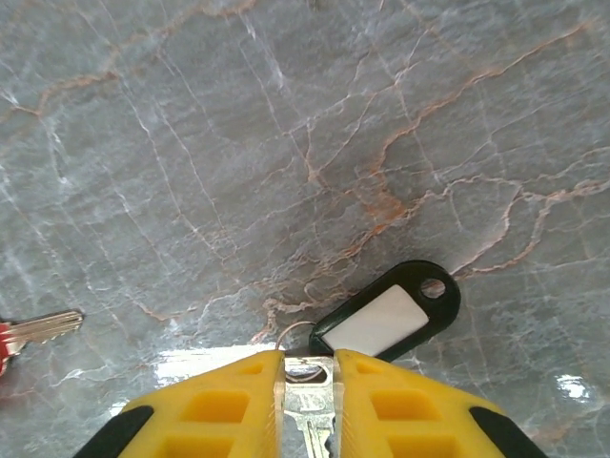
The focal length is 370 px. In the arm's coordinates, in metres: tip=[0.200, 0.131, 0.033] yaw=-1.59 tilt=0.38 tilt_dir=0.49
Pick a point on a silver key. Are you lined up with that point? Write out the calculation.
Silver key: pixel (310, 380)
Where the gripper would land: (323, 333)
Offset right in the picture ≈ -0.004 m
Offset up in the picture ≈ -0.015 m
Picture right, in the arm's axes = (cos(yaw), sin(yaw)) = (cos(-1.59), sin(-1.59)) = (-0.019, -1.000)
Picture up, in the arm's axes = (-sin(yaw), cos(yaw)) = (1.000, -0.019)
Move = offset right * picture right + offset up * picture up = -0.004 * (-0.019, -1.000) + (-0.015) * (1.000, -0.019) = (-0.015, 0.004) m
Goal = tip + move = (0.200, 0.131) + (-0.015, 0.004) = (0.185, 0.135) m
Distance to move = sqrt((-0.015)^2 + 0.004^2) = 0.016 m
Lined up (within 0.02 m)? 0.016 < 0.02, so yes
